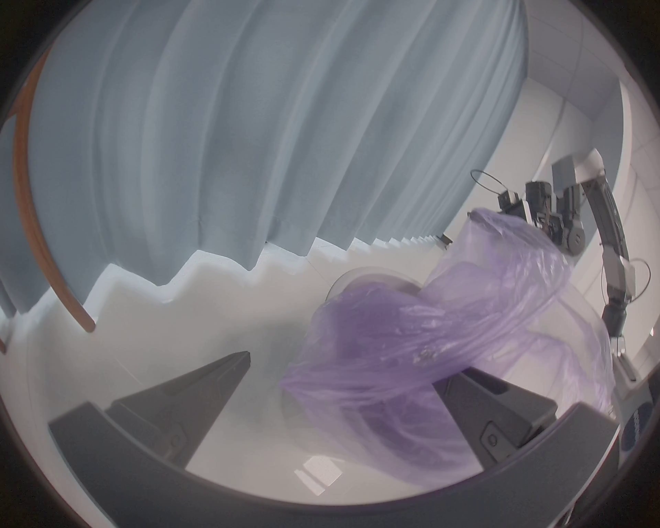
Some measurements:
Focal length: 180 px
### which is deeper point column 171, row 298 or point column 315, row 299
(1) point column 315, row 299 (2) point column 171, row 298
(1)

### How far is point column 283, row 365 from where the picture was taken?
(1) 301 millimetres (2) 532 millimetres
(1)

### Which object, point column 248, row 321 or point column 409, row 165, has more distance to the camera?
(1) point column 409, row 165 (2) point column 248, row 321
(1)

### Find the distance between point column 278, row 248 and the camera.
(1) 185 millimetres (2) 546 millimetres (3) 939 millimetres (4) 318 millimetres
(2)

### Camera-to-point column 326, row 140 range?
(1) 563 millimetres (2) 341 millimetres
(2)

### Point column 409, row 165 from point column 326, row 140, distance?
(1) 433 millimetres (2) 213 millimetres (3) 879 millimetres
(1)

